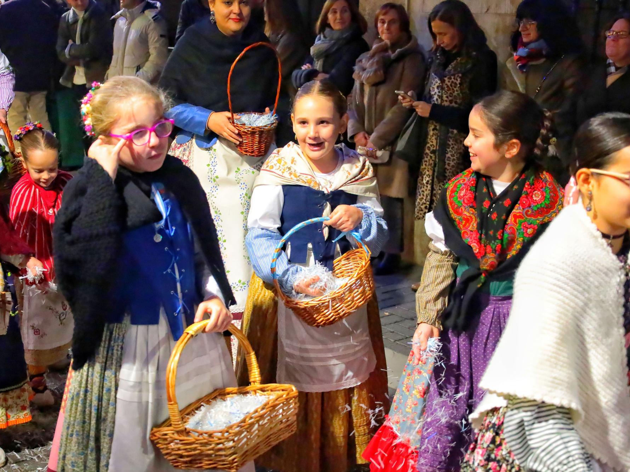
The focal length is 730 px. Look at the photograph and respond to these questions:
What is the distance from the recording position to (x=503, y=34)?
4.98 m

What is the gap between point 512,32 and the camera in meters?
4.86

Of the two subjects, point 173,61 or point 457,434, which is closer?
point 457,434

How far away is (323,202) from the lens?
130 inches

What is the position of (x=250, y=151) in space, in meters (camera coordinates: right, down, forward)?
(-0.33, -0.43, 3.75)

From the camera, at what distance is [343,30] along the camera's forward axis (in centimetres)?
593

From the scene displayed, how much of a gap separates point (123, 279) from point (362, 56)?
12.8ft

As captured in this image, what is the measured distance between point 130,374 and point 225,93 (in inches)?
75.6

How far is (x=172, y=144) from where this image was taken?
4.26 metres

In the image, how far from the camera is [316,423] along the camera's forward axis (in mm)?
3371

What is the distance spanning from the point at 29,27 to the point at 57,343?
4.02 metres

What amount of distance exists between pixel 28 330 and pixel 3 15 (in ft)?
13.1

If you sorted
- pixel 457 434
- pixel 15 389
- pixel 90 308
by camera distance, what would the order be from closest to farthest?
pixel 90 308
pixel 457 434
pixel 15 389

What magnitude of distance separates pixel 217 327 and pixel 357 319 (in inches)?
35.8

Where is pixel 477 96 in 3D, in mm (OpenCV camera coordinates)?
(1146, -989, 5169)

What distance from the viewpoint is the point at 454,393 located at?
298 centimetres

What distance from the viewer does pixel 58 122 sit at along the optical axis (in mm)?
7318

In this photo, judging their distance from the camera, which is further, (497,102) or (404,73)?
(404,73)

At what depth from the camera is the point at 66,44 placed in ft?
23.2

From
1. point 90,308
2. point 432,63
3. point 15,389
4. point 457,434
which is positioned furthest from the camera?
point 432,63

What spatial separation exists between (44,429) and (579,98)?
11.3 ft

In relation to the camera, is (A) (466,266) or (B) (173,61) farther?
(B) (173,61)

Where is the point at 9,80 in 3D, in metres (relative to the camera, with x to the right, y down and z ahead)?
(-2.83, -1.44, 6.76)
